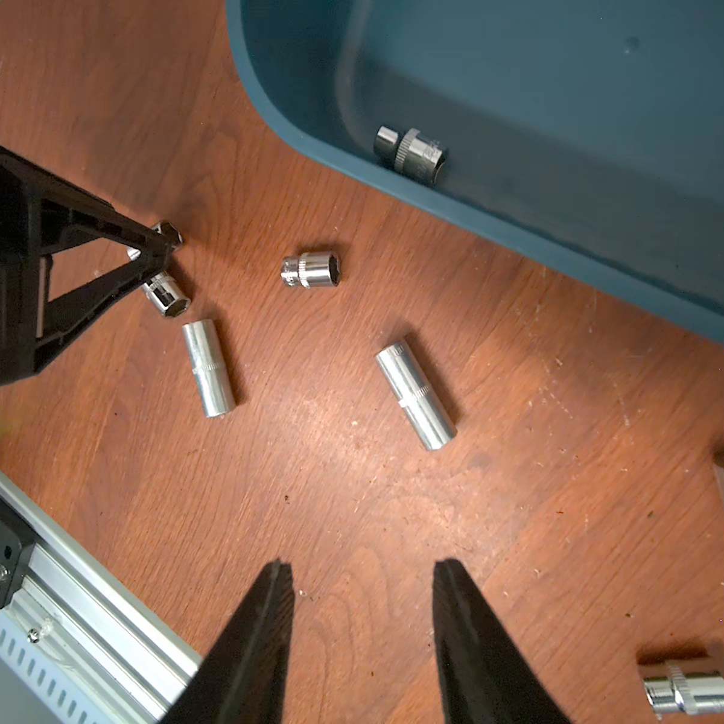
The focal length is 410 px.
Checking alignment with the slim socket located at (210, 370): does the arm go left or right? left
How far must the end effector move forward until its tips are level with the slim socket located at (210, 370), in mm? 123
